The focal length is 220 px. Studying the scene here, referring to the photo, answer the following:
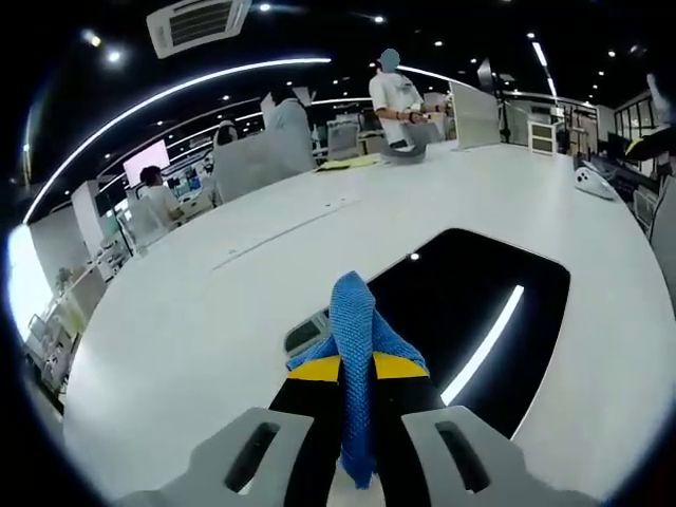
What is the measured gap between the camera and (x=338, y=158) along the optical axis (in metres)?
2.495

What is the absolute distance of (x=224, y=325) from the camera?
0.186m

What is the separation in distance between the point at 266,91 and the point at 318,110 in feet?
7.309

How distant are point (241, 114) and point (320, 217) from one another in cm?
624.8

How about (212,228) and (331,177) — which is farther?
(331,177)

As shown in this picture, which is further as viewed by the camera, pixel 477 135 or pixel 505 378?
pixel 477 135

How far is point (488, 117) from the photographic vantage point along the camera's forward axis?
101.0 cm

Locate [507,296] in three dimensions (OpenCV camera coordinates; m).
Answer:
(0.124, 0.030, 0.143)

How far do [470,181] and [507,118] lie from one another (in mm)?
1807

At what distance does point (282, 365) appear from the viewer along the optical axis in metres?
0.140

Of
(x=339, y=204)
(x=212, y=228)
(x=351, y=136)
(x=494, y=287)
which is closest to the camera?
(x=494, y=287)

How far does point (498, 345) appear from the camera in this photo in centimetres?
11.2

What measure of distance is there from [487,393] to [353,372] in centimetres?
7.7

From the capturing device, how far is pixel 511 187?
1.199 ft

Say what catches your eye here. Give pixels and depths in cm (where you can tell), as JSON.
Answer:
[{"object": "blue cleaning cloth", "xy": [354, 327], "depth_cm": 11.7}, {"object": "dark rectangular mirror", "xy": [491, 317]}, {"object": "white table", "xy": [211, 317], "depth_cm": 19.9}]

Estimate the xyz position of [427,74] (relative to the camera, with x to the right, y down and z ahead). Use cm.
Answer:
(201.4, -484.8, 411.9)

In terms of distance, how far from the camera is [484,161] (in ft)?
2.054

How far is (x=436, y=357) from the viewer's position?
11.9 centimetres
